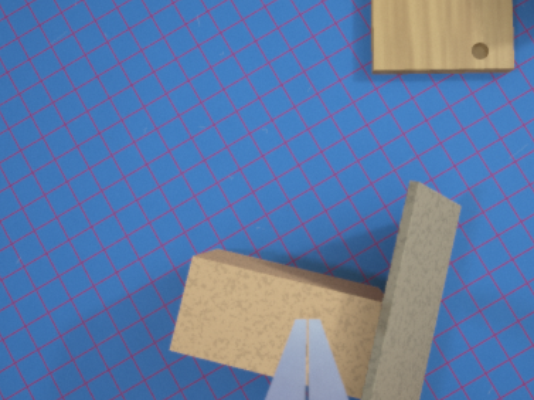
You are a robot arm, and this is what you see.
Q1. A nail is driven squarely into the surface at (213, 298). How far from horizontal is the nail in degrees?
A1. 90°

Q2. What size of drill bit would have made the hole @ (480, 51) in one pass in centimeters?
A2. 1.1 cm

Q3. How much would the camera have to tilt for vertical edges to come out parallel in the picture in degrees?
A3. 83°

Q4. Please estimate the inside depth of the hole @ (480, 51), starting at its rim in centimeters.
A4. 0.5 cm

